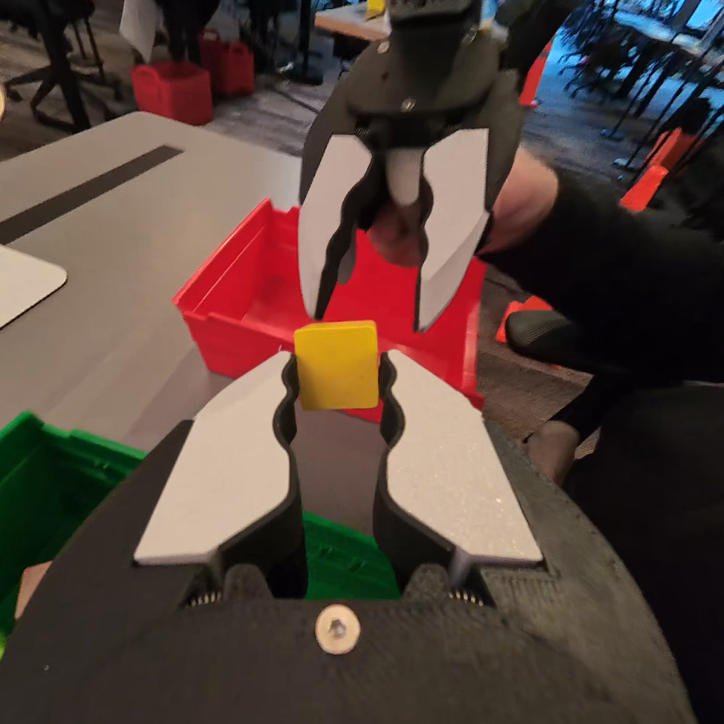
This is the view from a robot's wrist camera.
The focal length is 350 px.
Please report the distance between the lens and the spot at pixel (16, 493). 21.5 cm.
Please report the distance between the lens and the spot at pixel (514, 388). 143.7 cm.
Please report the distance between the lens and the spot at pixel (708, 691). 19.9 cm.
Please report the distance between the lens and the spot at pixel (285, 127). 280.9 cm.
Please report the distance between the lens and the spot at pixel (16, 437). 20.7 cm.
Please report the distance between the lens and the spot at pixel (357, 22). 149.3 cm.
